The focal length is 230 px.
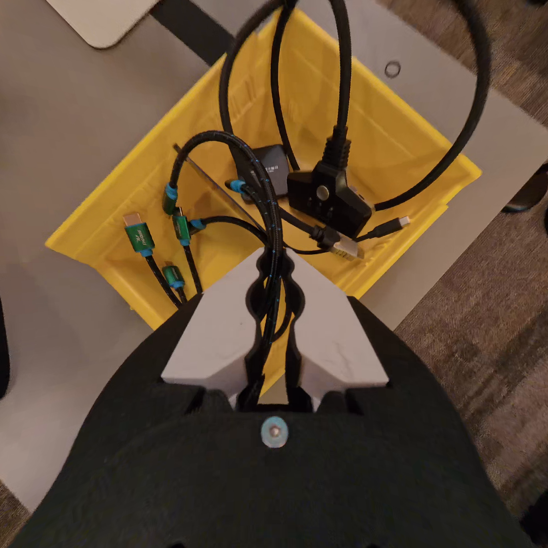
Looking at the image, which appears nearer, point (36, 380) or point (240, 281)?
point (240, 281)

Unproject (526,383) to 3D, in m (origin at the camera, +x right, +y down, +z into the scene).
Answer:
(0.990, 0.431, 0.903)

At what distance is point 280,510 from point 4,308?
0.438 metres

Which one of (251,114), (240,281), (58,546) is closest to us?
(58,546)

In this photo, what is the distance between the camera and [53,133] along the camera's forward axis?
0.304 metres

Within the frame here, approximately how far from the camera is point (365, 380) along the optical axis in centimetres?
6.4

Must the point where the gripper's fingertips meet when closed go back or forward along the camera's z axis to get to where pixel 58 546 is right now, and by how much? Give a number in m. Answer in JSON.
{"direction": "back", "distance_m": 0.117}

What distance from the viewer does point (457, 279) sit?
93.3 cm

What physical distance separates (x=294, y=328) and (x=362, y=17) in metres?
0.405

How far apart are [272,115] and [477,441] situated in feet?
4.355

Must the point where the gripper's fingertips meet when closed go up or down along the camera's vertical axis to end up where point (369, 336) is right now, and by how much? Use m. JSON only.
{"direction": "down", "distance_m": 0.036}

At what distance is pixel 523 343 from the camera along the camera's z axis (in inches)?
35.77

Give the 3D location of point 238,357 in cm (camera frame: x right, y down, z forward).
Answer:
(-1.1, 2.5, 6.9)

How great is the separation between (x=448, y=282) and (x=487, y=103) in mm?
842

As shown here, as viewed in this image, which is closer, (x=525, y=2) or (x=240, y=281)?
(x=240, y=281)

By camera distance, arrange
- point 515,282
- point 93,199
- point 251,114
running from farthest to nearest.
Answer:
point 515,282
point 251,114
point 93,199

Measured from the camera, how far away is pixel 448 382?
921 millimetres

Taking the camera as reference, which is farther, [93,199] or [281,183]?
[281,183]

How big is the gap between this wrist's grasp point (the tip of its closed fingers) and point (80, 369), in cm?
31.3

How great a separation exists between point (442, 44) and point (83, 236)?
1.476 metres

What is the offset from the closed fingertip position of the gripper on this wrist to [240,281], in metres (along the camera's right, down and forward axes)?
(-0.015, 0.018, -0.050)

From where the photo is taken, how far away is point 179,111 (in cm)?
18.6

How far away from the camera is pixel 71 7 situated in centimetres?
30.2

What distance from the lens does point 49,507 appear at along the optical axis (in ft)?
0.139

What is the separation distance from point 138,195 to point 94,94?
0.705 ft

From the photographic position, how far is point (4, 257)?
0.302m

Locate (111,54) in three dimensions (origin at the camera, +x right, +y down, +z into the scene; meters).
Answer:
(-0.214, -0.289, 0.302)
